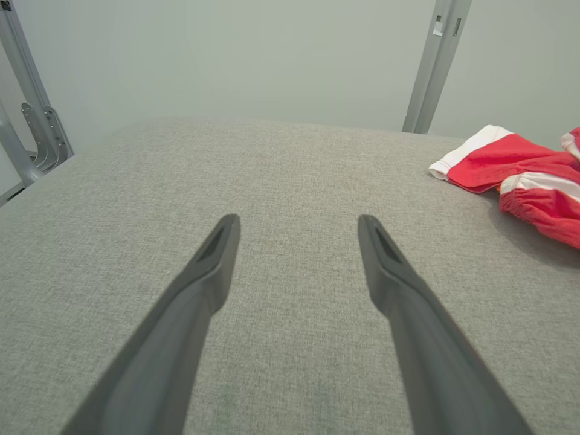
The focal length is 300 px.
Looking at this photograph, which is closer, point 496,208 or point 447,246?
point 447,246

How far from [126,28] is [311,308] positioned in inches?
30.95

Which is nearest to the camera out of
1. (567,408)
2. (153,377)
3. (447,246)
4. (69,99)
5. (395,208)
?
(153,377)

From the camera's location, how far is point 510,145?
310 mm

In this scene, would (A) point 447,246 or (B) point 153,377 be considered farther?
(A) point 447,246

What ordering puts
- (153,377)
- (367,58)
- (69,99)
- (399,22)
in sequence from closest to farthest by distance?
(153,377)
(399,22)
(367,58)
(69,99)

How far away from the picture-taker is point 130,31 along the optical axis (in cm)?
65.9

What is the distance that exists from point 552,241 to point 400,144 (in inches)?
7.93

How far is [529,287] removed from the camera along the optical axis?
20.8cm

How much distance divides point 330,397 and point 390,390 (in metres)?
0.033

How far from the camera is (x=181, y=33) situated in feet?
2.144

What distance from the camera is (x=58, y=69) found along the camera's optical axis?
0.728 metres

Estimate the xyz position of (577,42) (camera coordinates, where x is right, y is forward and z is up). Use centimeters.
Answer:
(61.3, 58.2, 37.2)

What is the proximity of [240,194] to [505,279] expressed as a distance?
8.82 inches

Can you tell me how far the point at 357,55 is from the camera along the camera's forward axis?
64.6cm

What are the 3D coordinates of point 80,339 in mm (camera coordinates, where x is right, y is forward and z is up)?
(-126, 175, -74)

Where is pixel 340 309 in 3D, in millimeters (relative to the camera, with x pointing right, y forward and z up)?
(33, 193, -60)

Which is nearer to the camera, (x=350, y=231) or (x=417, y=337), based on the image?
(x=417, y=337)

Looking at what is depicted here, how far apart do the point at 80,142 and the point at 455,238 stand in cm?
101.6

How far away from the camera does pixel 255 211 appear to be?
0.261 metres

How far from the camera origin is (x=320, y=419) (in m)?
0.152

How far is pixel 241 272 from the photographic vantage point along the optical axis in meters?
0.212

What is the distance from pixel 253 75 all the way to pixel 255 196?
53.2 centimetres
